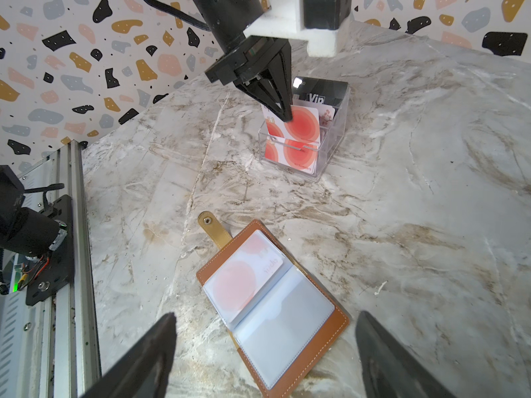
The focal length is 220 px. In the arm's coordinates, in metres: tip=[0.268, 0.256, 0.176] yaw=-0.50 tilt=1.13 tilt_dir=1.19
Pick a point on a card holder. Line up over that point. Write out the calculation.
Card holder: pixel (285, 332)
Going straight down, the gripper lands at: (303, 352)
Gap right in the image ≈ -0.016 m
Gap up in the image ≈ 0.016 m
Image right, in the arm's axes = (cos(yaw), sin(yaw)) = (cos(-0.50), sin(-0.50)) = (0.878, -0.479)
Image up, in the arm's axes = (-sin(yaw), cos(yaw)) = (0.479, 0.878)
Move = gap right · image right + gap up · image up = -0.016 · (0.878, -0.479) + 0.016 · (0.479, 0.878) = (-0.006, 0.022) m
Target = tip + move = (0.268, 0.256) + (-0.006, 0.022) = (0.262, 0.278) m
Distance to move = √((-0.006)² + 0.022²) = 0.023 m
Lined up already (within 0.02 m)? 0.023 ≥ 0.02, so no
